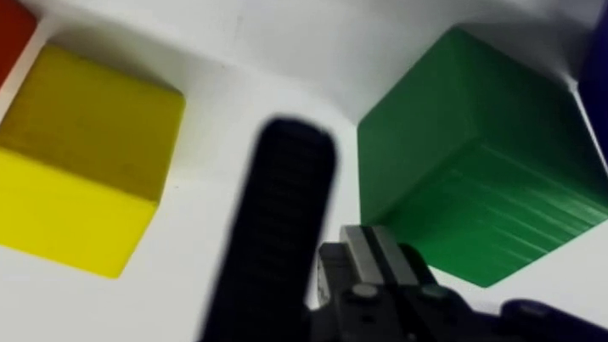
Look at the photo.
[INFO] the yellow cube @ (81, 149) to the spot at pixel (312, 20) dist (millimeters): 80
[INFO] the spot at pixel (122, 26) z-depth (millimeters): 183
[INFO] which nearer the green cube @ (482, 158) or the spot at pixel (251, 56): green cube @ (482, 158)
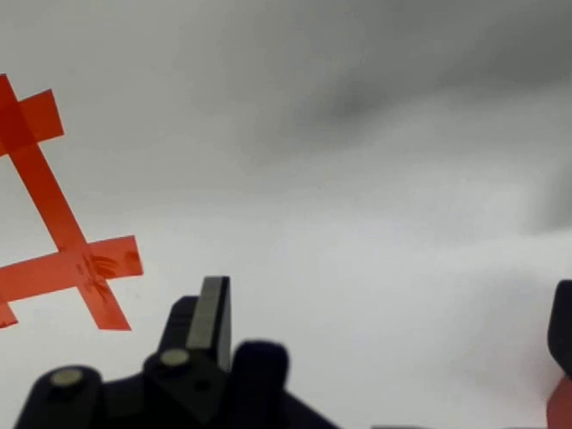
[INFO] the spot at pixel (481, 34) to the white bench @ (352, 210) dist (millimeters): 71
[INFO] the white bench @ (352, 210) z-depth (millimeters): 213
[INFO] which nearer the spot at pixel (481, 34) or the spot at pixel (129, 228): spot at pixel (481, 34)
